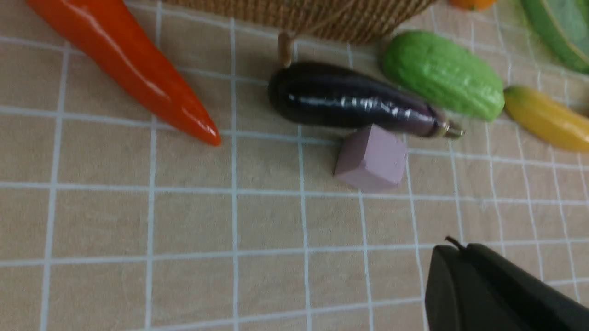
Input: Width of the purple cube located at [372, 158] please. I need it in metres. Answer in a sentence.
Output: The real-world width of the purple cube located at [372, 158] is close to 0.049 metres.
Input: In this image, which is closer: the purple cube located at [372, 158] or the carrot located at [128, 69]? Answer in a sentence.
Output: Comparing the purple cube located at [372, 158] with the carrot located at [128, 69], the nearer to the camera is the carrot.
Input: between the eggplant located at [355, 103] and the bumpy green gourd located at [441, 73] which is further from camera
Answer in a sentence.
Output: Between the eggplant located at [355, 103] and the bumpy green gourd located at [441, 73], the more distant from the lens is the bumpy green gourd.
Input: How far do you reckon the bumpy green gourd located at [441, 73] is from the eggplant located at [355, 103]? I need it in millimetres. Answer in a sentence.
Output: Measured in 3D, the distance from the bumpy green gourd located at [441, 73] to the eggplant located at [355, 103] is 93 millimetres.
